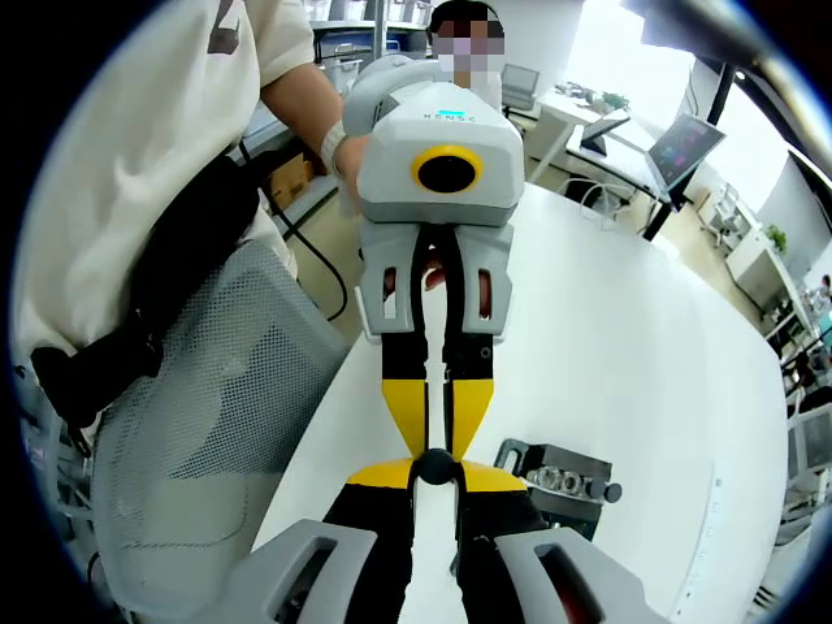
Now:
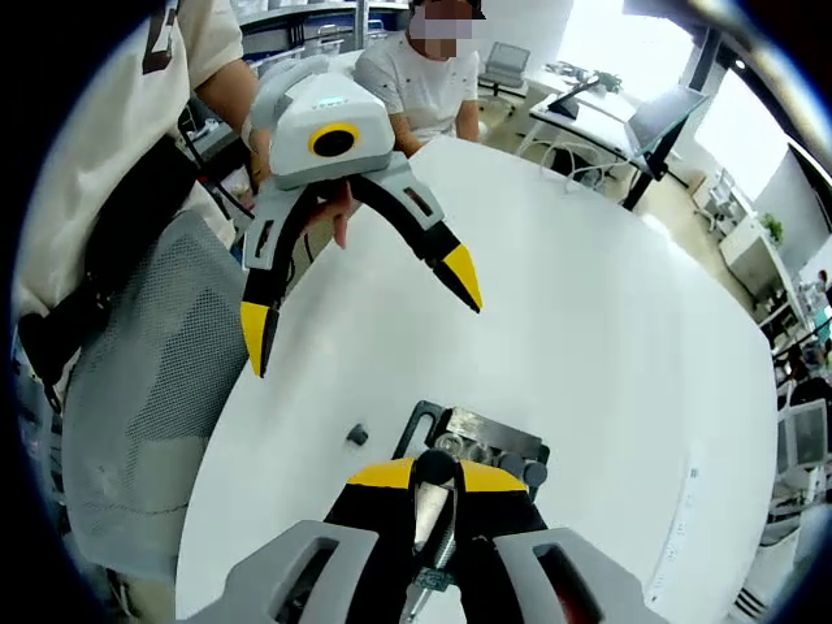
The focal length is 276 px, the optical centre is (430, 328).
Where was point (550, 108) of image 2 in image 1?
[583, 144]
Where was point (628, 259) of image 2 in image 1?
[658, 293]
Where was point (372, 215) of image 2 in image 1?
hidden
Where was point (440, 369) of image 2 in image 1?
[518, 407]
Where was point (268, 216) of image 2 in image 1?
[383, 262]
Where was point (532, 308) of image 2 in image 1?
[588, 347]
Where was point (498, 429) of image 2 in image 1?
[576, 458]
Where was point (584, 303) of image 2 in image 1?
[627, 339]
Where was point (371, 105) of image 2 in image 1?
moved
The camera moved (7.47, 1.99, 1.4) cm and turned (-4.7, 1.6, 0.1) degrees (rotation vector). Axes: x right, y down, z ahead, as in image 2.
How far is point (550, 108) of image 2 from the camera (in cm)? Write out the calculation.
In image 1: (583, 144)
Lens distortion: too large to triangulate
Depth ~ 42.0 cm
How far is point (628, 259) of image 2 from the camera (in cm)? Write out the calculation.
In image 1: (658, 293)
Lens distortion: too large to triangulate
Depth ~ 36.7 cm
